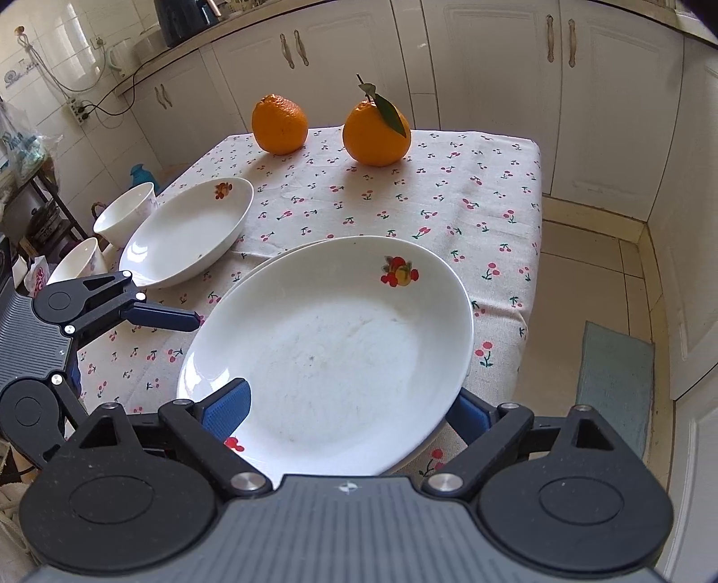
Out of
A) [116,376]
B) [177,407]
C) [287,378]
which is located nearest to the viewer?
[177,407]

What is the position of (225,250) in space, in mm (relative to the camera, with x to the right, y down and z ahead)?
(-120, -57, 311)

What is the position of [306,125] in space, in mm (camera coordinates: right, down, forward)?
(-61, -267, 435)

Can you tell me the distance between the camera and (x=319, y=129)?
0.487m

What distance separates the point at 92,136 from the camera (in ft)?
4.072

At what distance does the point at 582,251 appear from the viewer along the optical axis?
0.879m

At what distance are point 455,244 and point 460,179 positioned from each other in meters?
0.099

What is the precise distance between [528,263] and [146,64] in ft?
5.960

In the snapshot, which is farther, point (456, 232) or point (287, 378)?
point (456, 232)

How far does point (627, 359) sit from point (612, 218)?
50.1 centimetres

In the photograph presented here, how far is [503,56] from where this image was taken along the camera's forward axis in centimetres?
64.4

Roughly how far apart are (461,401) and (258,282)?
155mm

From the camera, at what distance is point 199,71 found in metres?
1.061

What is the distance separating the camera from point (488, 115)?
81.9 centimetres

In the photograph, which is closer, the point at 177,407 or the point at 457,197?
the point at 177,407

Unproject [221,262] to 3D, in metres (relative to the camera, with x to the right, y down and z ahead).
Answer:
(-0.130, -0.047, 0.325)

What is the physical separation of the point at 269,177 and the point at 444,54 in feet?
2.396

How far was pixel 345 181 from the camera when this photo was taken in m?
0.369

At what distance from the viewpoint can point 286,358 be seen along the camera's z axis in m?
0.198

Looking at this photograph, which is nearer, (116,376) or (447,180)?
(116,376)

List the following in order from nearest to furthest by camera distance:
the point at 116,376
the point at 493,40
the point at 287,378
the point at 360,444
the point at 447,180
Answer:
1. the point at 360,444
2. the point at 287,378
3. the point at 116,376
4. the point at 447,180
5. the point at 493,40

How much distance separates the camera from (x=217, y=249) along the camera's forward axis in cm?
29.3

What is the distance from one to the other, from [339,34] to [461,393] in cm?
110.6
